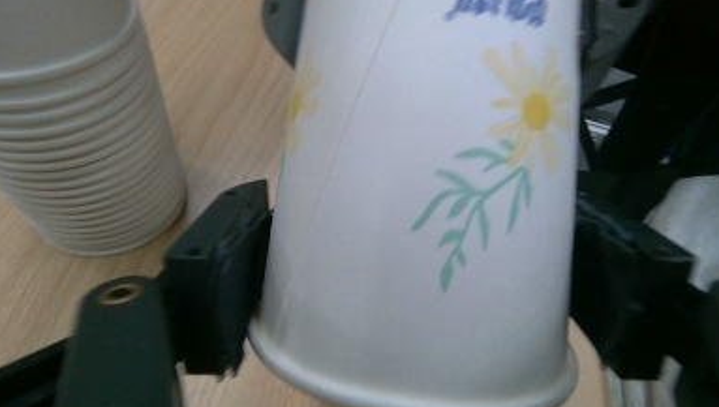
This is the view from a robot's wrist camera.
### How far off is pixel (229, 368) from whoever took this picture?
around 3.0 inches

### Need depth of pixel (106, 105) from the camera.
around 5.5 inches

### distance camera pixel (637, 374)
around 3.1 inches

### distance from pixel (618, 19) to pixel (229, 368)?
around 3.6 inches

### distance pixel (106, 105) and pixel (560, 329)
around 5.9 inches

### From the camera, how far is pixel (618, 19)?
around 2.5 inches

### What's the extra depth of pixel (57, 244) beyond pixel (74, 104)?
around 2.3 inches

### Let me know the depth of pixel (560, 329).
around 2.8 inches

